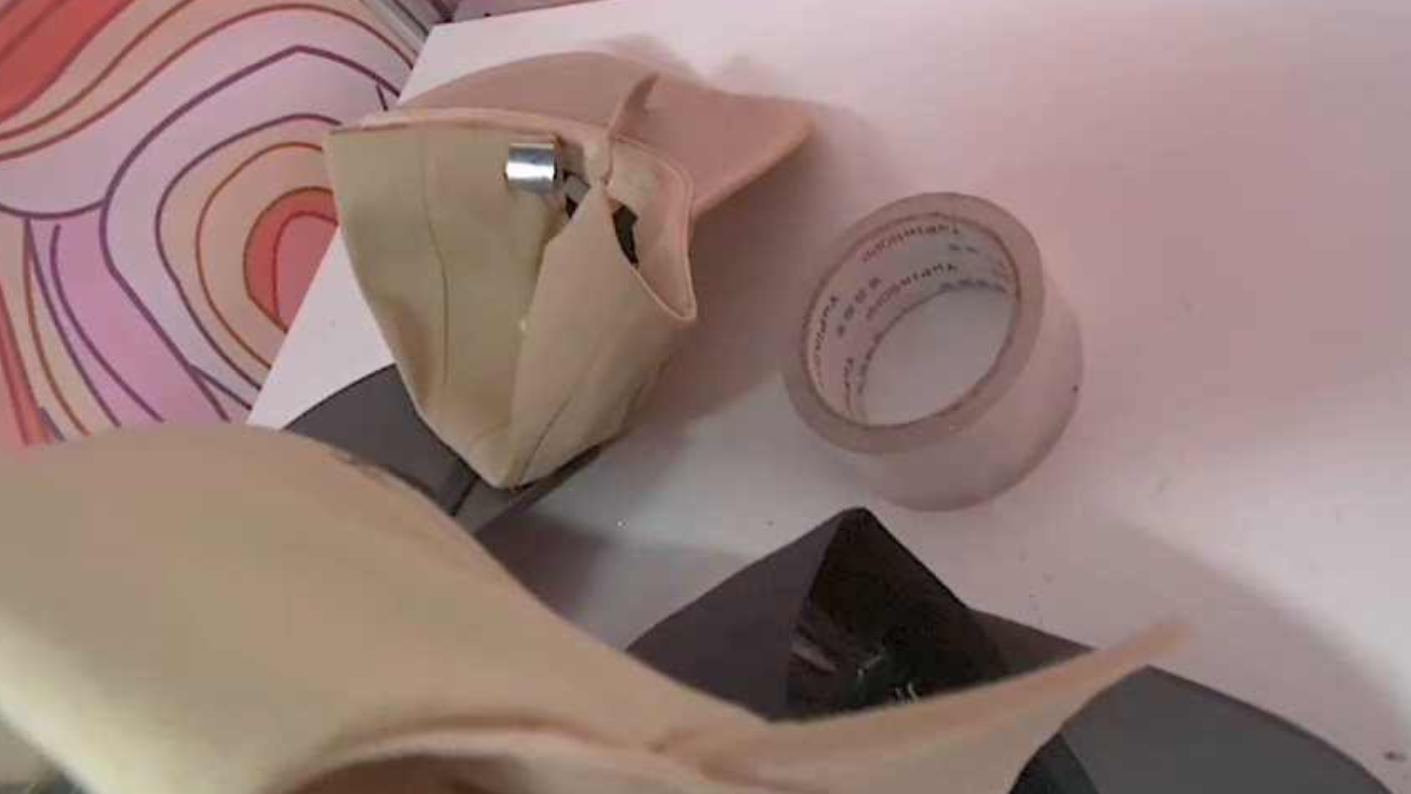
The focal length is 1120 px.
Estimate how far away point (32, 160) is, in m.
0.626
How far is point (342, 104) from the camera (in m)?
0.760
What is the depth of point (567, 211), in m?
0.513
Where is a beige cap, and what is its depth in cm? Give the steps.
Location: (481, 322)
Edge pixels: (380, 329), (787, 156)
Size in pixels = sqrt((787 - 380)**2 + (329 - 156)**2) = 442 px
True size ~ 20.4 cm
Depth = focal length * true size / size in pixels = 1120 * 20.4 / 442 = 51.7 cm
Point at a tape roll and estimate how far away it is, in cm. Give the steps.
Location: (936, 246)
Edge pixels: (837, 249), (1043, 454)
Size in pixels = sqrt((1043 - 837)**2 + (454 - 249)**2) = 291 px
True size ~ 10.6 cm
Depth = focal length * true size / size in pixels = 1120 * 10.6 / 291 = 40.8 cm
